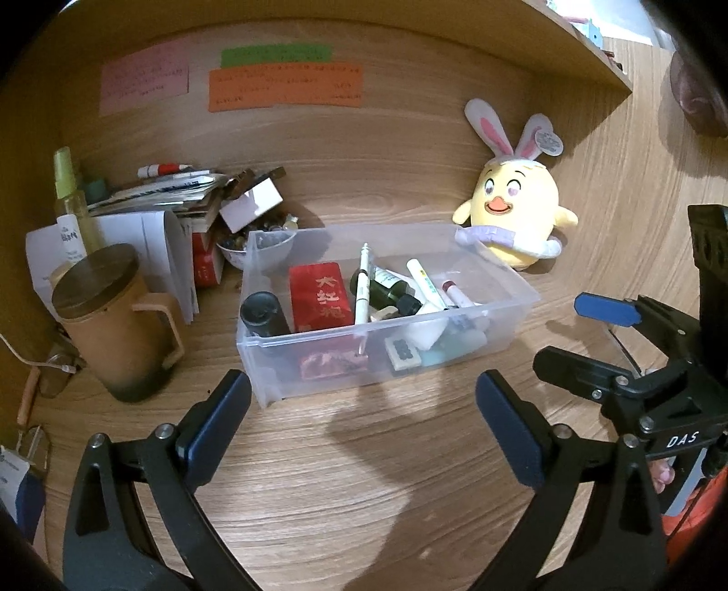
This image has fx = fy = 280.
Input: What's the camera depth reading for pixel (497, 242)? I need it in inches.
Output: The camera is 13.8 in from pixel (497, 242).
Input: what depth is pixel (556, 377) at
I need it in inches.
Output: 4.3 in, roughly.
Input: How far away from the viewer does pixel (502, 82) sit? I need it in inches.
Output: I'd say 13.1 in.
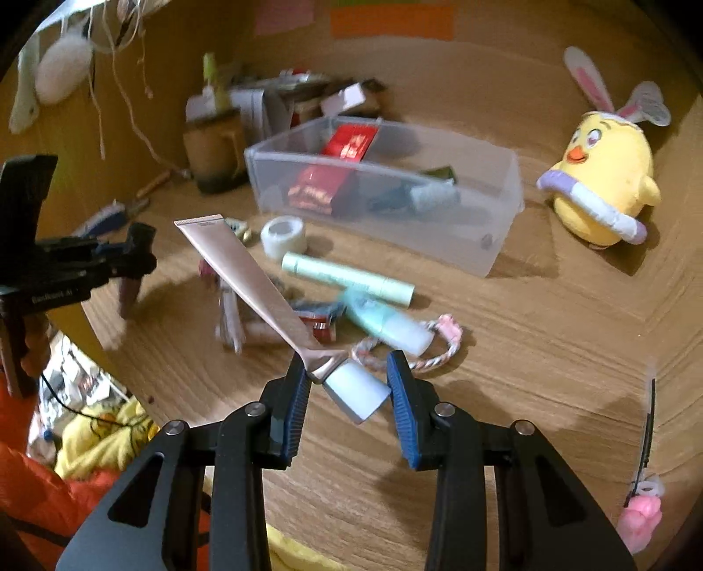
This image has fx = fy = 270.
Input: What's the camera depth reading for pixel (194, 186)? I need it in inches.
Output: The camera is 14.9 in from pixel (194, 186).
Input: what depth is the pale blue bottle seen at (387, 323) at
I need it in inches.
Output: 6.5 in, roughly.
Input: How far away from the viewer does the mint-green tube seen at (347, 279) sit? I need it in inches.
Output: I'd say 7.8 in.
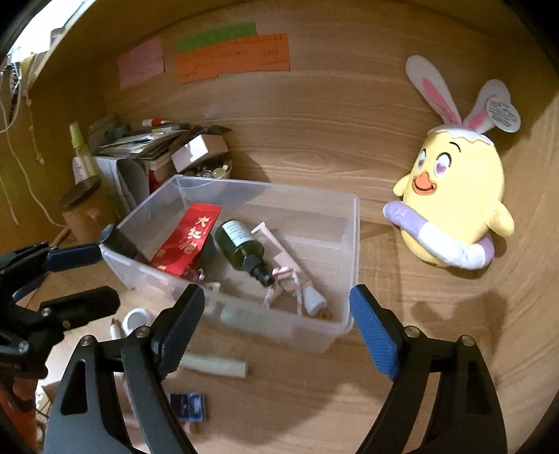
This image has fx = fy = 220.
Input: What's the camera depth reading for the blue packet seen at (188, 407)? I need it in inches.
Output: The camera is 5.0 in from the blue packet seen at (188, 407).
Input: what depth is the red packet seen at (188, 241) at
I need it in inches.
Output: 9.8 in, roughly.
Input: How far away from the viewer does the pale pink tube seen at (280, 251) sit? I need it in inches.
Output: I'd say 10.0 in.
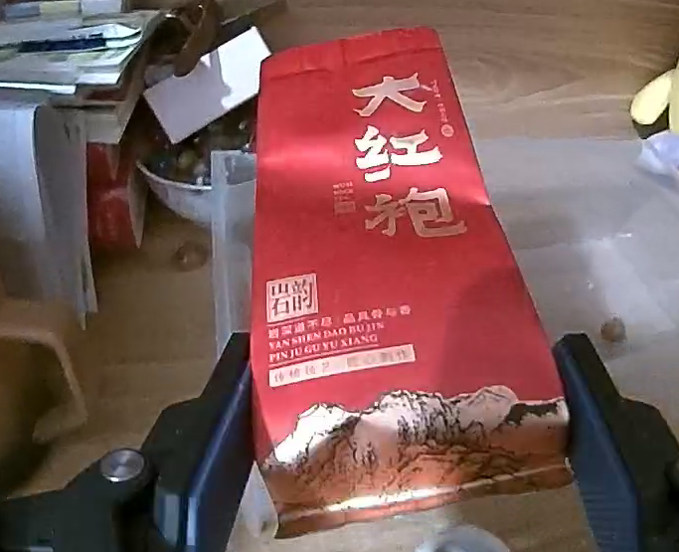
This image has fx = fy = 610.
Input: What's the camera depth reading for the red pouch seen at (394, 268)? I need it in inches.
Output: The camera is 4.8 in from the red pouch seen at (394, 268).
Input: what depth is pixel (39, 246) at
I need it in inches.
Output: 9.8 in, roughly.
Input: How far away from the viewer does pixel (458, 31) sit? I need it in inches.
Output: I'd say 15.5 in.
